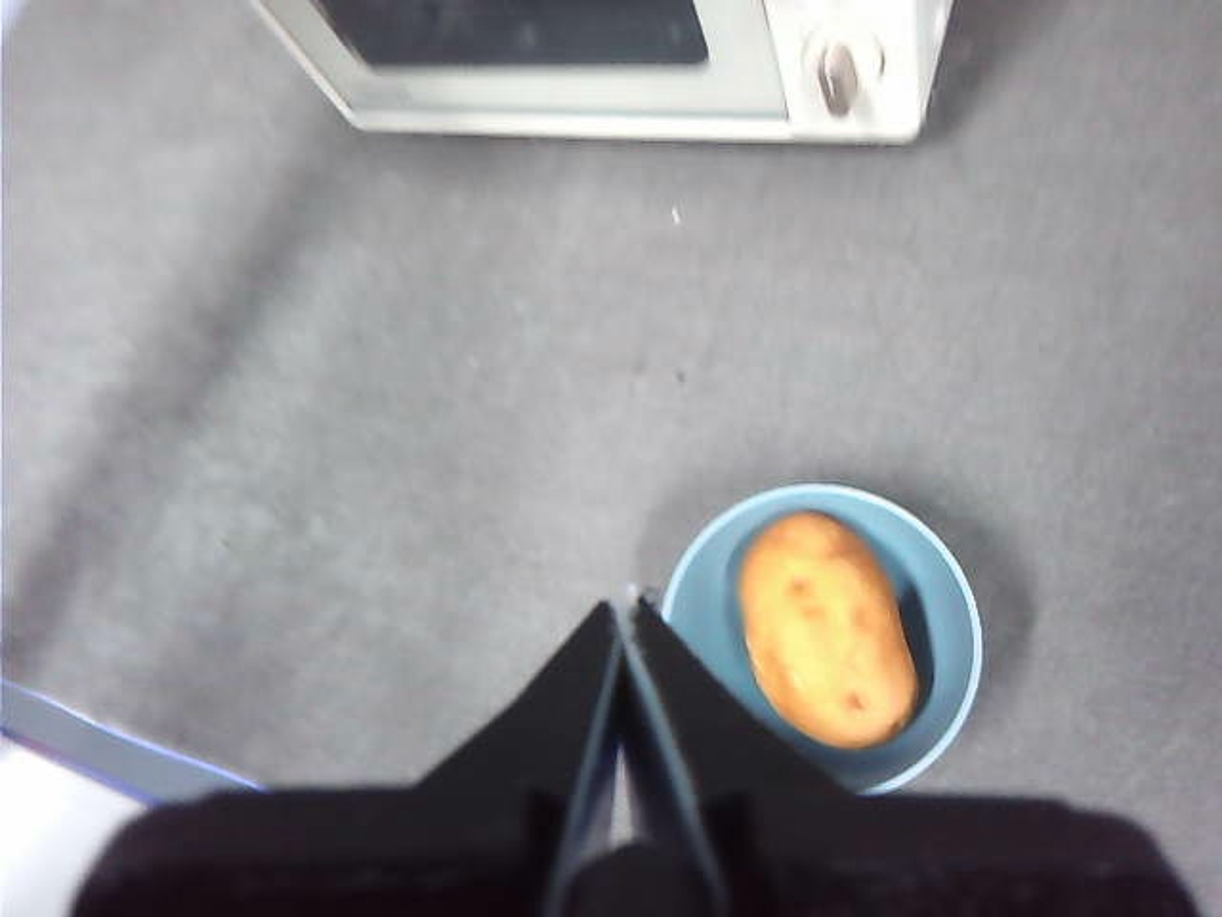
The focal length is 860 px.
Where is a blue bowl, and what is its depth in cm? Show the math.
Position in the image: (955, 633)
Endpoints: (729, 509), (956, 736)
Apparent span = √((956 - 729)² + (736 - 509)²) = 321 px
Real span ≈ 12.0 cm
Depth = focal length · real span / apparent span = 860 · 12.0 / 321 = 32.1 cm
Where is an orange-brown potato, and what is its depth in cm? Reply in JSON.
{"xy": [825, 627], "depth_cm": 32.7}
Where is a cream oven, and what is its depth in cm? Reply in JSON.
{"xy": [575, 58], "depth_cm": 45.8}
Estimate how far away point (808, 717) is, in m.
0.336
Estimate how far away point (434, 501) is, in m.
0.476
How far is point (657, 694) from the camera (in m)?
0.099
